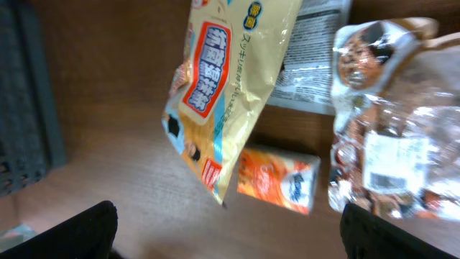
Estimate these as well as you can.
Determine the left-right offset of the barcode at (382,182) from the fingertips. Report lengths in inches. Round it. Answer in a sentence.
The side offset from the fingertips to the barcode at (382,182) works out to 5 inches to the right.

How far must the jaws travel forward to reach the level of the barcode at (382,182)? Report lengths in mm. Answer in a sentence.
The barcode at (382,182) lies ahead of the gripper tips, along the gripper axis, by 76 millimetres.

